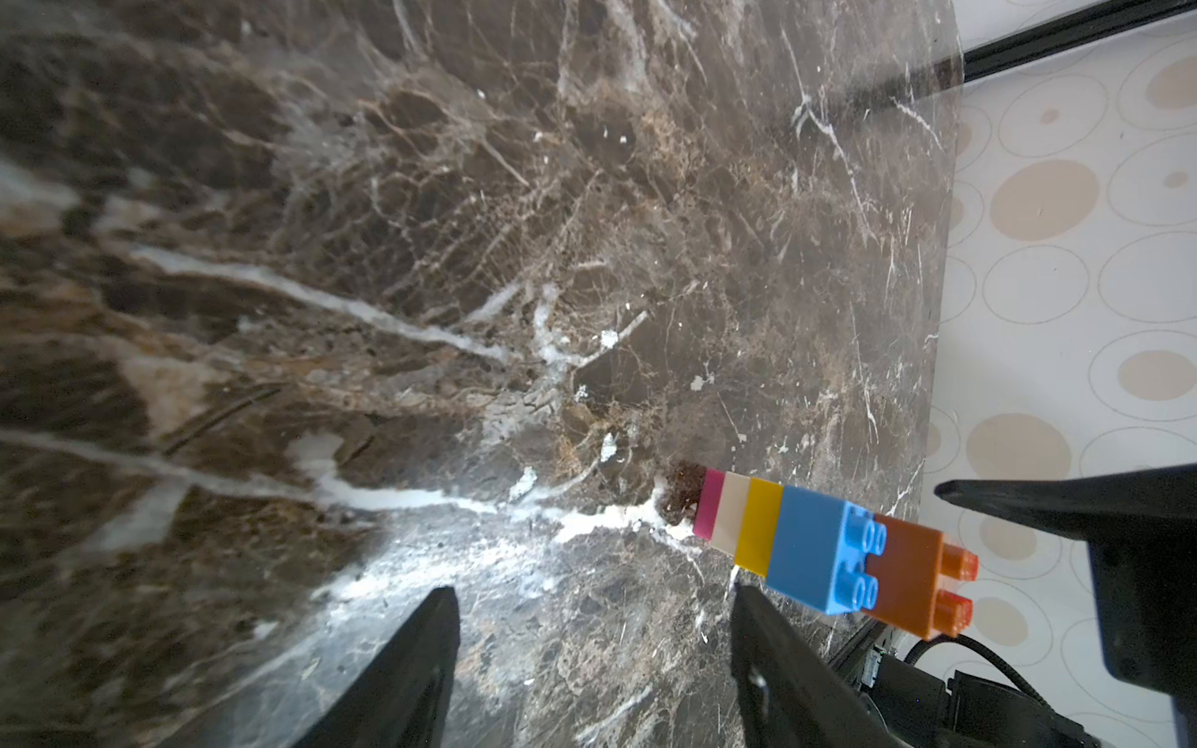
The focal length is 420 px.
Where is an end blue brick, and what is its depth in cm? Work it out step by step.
Location: (829, 533)
Edges: (773, 543), (865, 561)
Size in pixels = √((865 - 773)² + (561 - 543)²) = 94 px
Real size ≈ 2.9 cm
Distance = focal length · real size / size in pixels = 420 · 2.9 / 94 = 13.0 cm
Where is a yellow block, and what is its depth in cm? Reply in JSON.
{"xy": [758, 523], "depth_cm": 15.3}
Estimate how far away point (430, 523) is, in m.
0.118
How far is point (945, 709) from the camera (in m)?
0.373
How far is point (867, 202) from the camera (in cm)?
35.5
